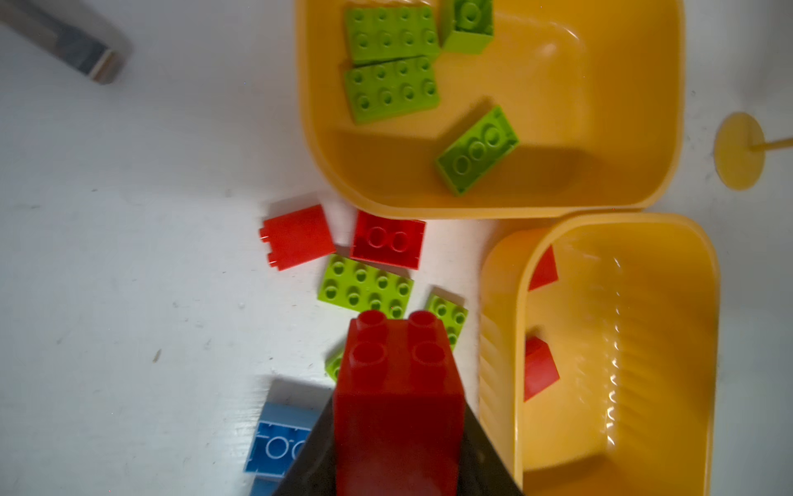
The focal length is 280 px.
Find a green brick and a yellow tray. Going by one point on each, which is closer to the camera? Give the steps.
Green brick: pixel (488, 141), depth ≈ 21.3 cm
Yellow tray: pixel (612, 435), depth ≈ 26.0 cm
Compare the depths: 21.3 < 26.0
Closer: green brick
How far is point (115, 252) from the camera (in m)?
0.171
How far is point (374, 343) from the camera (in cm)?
7.6
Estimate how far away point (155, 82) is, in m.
0.173
